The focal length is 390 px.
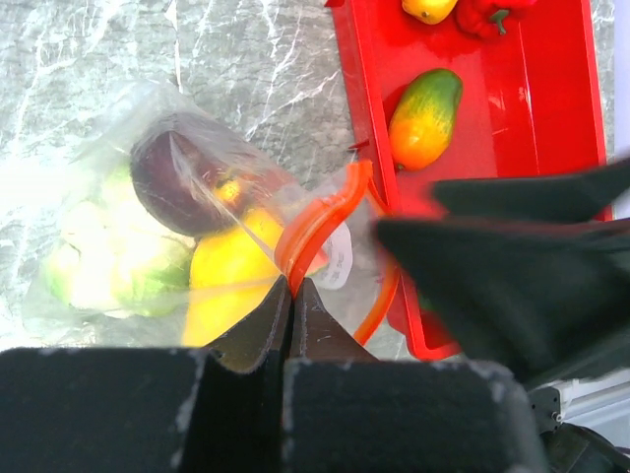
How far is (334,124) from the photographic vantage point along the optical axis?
0.405 metres

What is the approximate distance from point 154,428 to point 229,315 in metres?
0.240

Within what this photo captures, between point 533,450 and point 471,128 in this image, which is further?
point 471,128

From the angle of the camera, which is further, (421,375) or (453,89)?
(453,89)

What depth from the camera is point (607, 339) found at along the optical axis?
0.110 m

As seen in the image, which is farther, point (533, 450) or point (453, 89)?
point (453, 89)

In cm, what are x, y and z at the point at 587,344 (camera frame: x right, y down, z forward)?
(8.4, 3.2, 11.6)

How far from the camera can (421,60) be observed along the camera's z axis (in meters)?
0.431

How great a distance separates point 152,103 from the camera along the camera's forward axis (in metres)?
0.345

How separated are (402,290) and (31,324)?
322 mm

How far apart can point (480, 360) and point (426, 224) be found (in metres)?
0.054

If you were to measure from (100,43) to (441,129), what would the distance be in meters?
0.319

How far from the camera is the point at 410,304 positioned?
1.156 feet

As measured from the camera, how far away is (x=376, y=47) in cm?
41.2

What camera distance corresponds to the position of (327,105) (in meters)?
0.402

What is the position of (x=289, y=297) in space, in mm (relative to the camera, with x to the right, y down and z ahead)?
(-7, 18, 120)

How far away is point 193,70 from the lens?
0.356 m

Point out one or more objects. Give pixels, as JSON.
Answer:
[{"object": "zipper", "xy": [305, 222]}]
